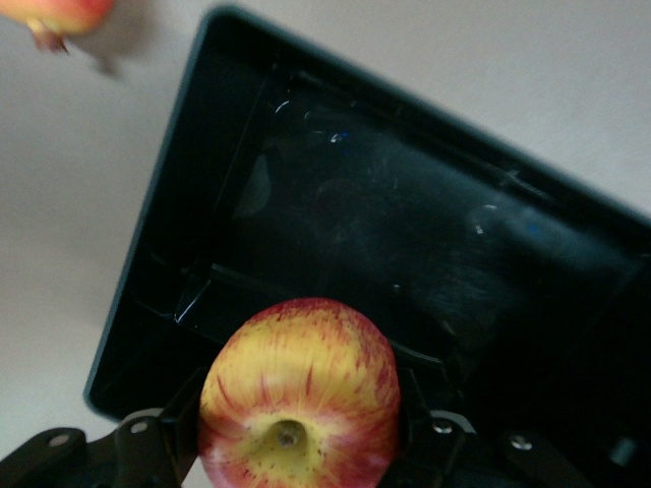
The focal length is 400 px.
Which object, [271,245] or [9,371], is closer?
[271,245]

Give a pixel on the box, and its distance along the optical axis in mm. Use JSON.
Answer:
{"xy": [407, 224], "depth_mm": 307}

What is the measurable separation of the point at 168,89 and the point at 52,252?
6.78 inches

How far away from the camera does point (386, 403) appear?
0.121 meters

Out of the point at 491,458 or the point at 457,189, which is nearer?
the point at 491,458

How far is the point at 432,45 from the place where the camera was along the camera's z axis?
10.66 inches

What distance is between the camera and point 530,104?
280 millimetres

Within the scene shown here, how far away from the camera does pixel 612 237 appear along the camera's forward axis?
0.964 ft

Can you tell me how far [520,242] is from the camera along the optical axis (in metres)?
0.306

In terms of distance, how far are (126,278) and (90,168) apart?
5.45 inches

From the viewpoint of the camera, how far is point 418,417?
120 millimetres

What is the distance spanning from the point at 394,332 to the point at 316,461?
0.731 feet

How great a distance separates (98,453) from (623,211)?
24.0 cm

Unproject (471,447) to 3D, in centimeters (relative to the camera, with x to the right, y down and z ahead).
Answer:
(4.0, 5.6, 10.9)

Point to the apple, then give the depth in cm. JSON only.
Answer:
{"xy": [300, 398], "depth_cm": 11.5}

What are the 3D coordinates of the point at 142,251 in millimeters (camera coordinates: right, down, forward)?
(-106, 2, 224)

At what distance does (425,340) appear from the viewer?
33.4 cm

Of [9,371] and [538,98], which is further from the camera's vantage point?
[9,371]

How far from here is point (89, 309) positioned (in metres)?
0.345
